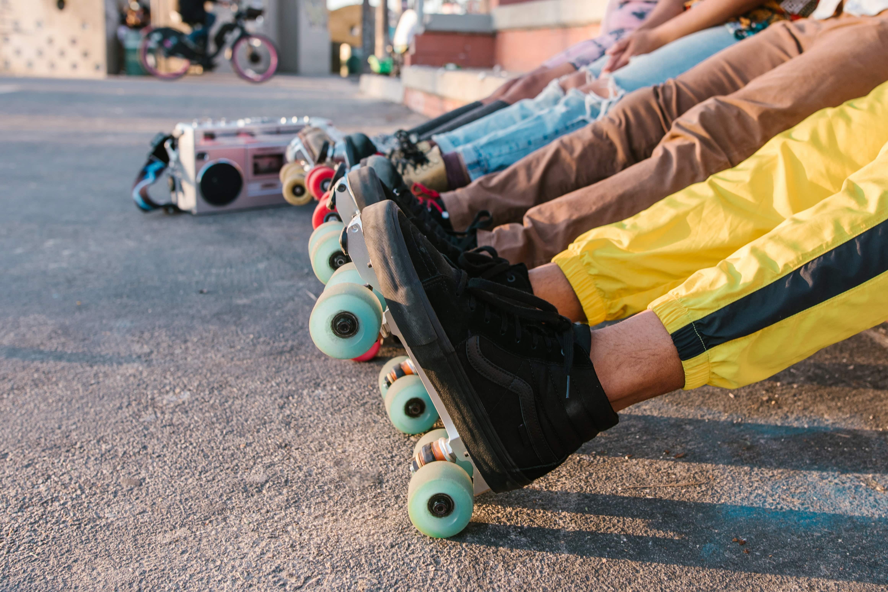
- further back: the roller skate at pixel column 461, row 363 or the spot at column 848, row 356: the spot at column 848, row 356
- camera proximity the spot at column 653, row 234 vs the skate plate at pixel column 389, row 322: the skate plate at pixel column 389, row 322
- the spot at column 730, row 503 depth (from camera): 78.6 cm
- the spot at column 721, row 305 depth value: 73.2 cm
